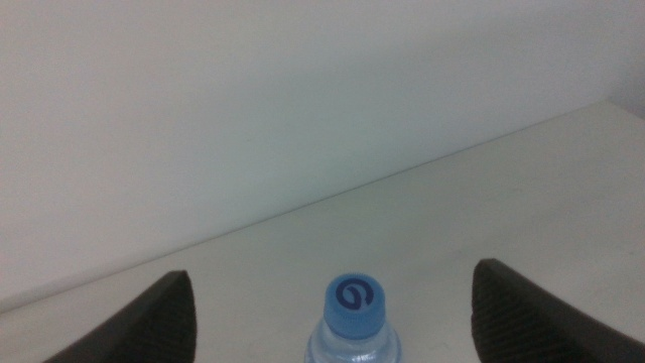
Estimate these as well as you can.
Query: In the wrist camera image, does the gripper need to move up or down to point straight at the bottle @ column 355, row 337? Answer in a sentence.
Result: The answer is down.
